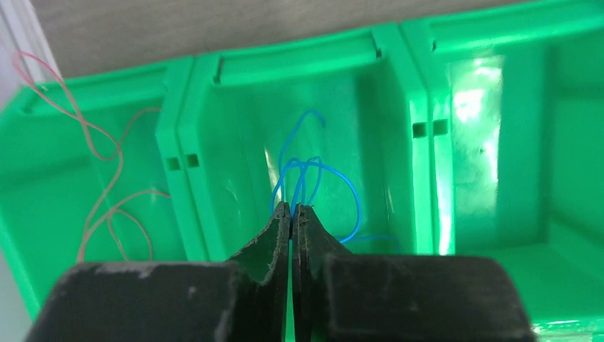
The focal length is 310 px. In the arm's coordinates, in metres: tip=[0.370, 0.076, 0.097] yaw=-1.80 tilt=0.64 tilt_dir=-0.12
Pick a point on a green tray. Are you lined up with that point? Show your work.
Green tray: pixel (510, 64)
Spot straight below the gripper: (306, 170)
Offset right in the picture: about 0.138 m
Offset up in the picture: about 0.075 m
Picture right, in the arm's axes = (cos(yaw), sin(yaw)) = (cos(-1.80), sin(-1.80)) = (-0.227, -0.974)
Picture up, in the arm's axes = (-sin(yaw), cos(yaw)) = (0.974, -0.227)
Move = offset right * picture right + offset up * picture up = 0.138 * (-0.227, -0.974) + 0.075 * (0.974, -0.227) = (0.042, -0.151) m
Target = tip + move = (0.370, 0.076) + (0.042, -0.151) = (0.412, -0.075) m
Distance to move = sqrt(0.042^2 + (-0.151)^2) = 0.157 m
Lined up (within 0.02 m)? 0.157 >= 0.02, so no
